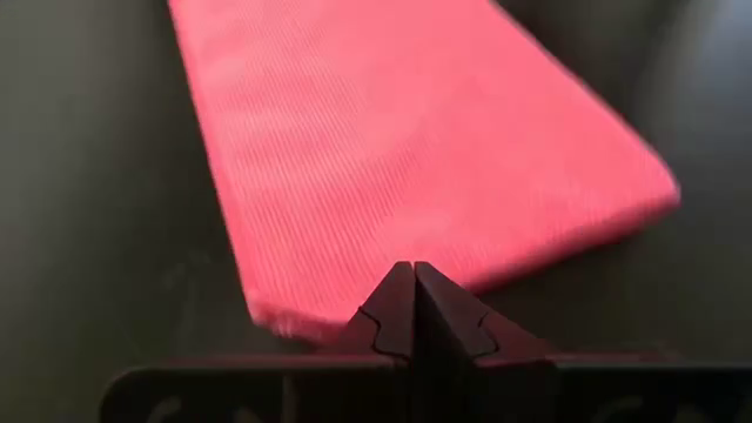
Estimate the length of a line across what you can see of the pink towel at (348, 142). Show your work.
Physical size ≈ 14.5 cm
Edges: (215, 178), (577, 81)
Size in pixels = sqrt((577 - 215)^2 + (178 - 81)^2) = 375 px
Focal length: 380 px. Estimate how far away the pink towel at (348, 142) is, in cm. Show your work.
Distance from the camera = focal length * physical size / size in pixels = 380 * 14.5 / 375 = 14.7 cm
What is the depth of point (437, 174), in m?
0.134
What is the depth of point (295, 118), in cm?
15.0
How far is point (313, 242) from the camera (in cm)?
12.4
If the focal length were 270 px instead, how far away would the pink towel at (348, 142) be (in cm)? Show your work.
Distance from the camera = focal length * physical size / size in pixels = 270 * 14.5 / 375 = 10.4 cm
